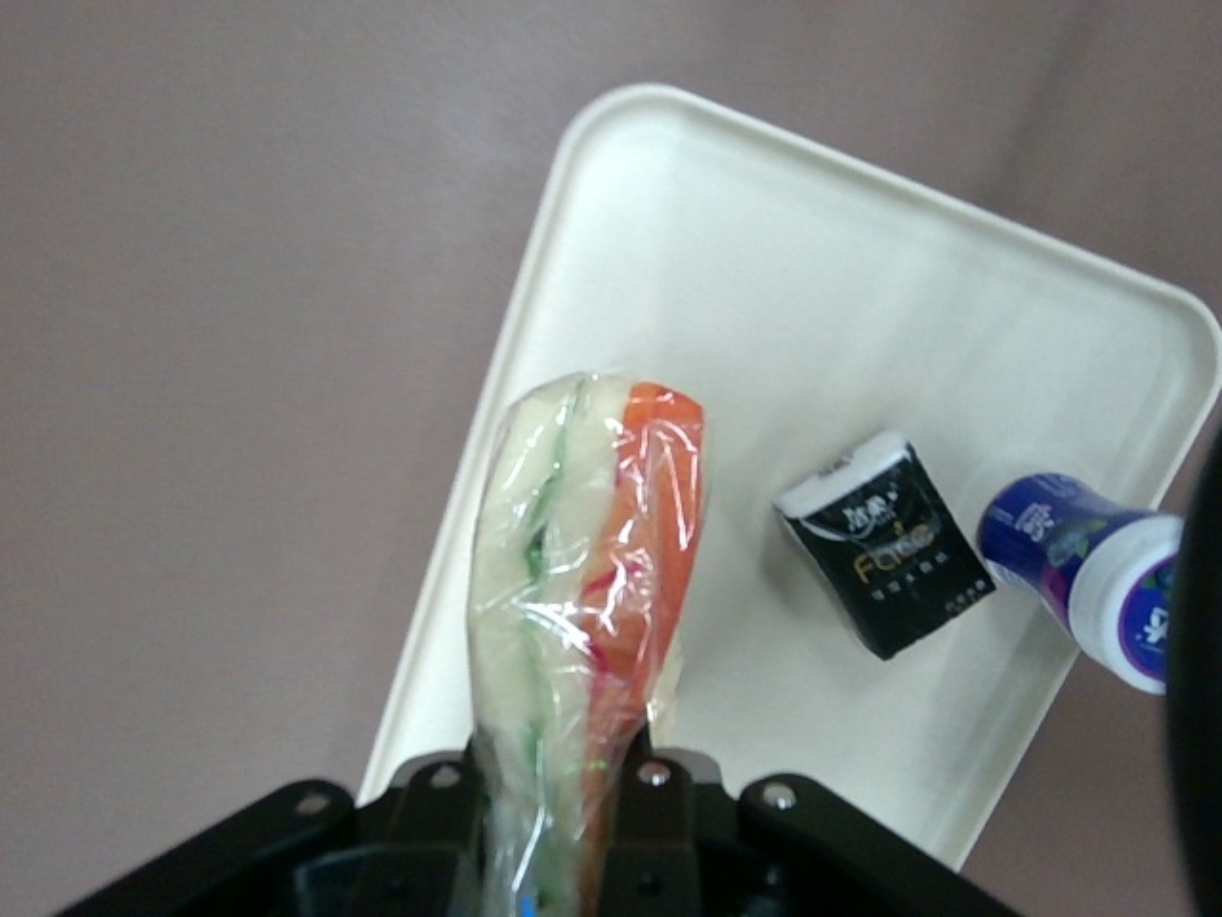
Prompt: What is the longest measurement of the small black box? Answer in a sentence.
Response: Measured along its longest side, the small black box is about 7.4 cm.

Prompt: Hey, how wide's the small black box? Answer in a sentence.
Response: From the image, the width of the small black box is estimated at 5.1 cm.

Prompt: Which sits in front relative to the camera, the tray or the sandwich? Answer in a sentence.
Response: Of the tray and the sandwich, the shallower in depth is the sandwich.

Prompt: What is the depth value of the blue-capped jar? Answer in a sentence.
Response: From the lens, the blue-capped jar is about 23.0 cm away.

